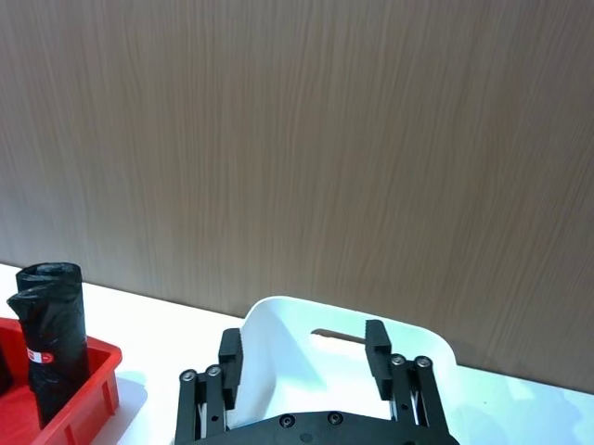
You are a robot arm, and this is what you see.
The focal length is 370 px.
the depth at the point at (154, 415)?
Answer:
0.378 m
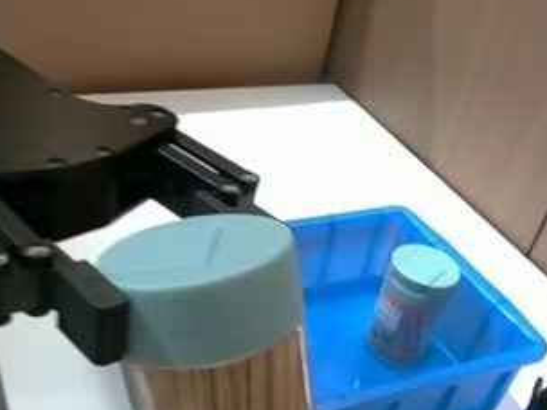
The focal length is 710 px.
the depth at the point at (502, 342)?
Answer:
0.509 m
